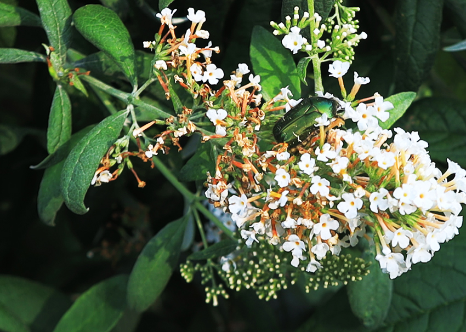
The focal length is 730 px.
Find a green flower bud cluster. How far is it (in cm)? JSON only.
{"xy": [272, 273], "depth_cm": 24.5}
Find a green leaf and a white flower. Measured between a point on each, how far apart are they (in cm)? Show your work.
Green leaf: pixel (88, 160), depth: about 21.2 cm
White flower: pixel (391, 263), depth: about 20.5 cm
Difference in the image plane: about 9.1 cm
Depth difference = 21.2 - 20.5 = 0.7 cm
Straight-line distance = sqrt(difference in the image plane^2 + depth difference^2) = sqrt(9.1^2 + 0.7^2) = 9.1 cm
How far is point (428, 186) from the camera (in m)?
0.192
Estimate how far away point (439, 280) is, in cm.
28.0
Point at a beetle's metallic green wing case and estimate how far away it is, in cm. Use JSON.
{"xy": [303, 119], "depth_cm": 19.9}
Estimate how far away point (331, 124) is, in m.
0.204
